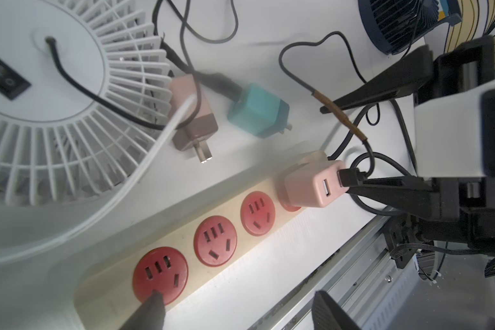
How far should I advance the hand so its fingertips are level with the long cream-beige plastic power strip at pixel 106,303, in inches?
Around 1.0in
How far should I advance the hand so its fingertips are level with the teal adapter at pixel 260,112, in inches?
Around 5.3in
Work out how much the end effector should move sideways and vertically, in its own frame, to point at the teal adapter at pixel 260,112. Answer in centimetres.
Right: 2.1cm and up: 4.9cm
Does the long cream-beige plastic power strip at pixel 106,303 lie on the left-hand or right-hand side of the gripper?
Left
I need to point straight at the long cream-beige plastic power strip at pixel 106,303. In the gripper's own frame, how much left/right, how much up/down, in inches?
Left: 3.2in and down: 1.5in
